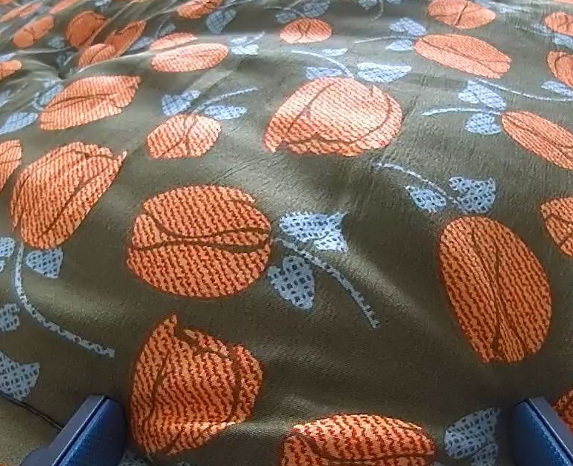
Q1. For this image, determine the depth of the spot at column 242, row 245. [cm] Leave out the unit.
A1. 11.4

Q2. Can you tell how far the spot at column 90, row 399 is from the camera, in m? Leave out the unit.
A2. 0.095

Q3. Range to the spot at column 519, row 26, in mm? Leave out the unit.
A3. 194

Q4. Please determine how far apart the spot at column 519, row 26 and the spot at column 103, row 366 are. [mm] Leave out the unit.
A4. 232

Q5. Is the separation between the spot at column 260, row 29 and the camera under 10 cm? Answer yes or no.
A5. No

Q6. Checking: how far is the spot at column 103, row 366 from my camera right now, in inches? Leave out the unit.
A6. 3.9

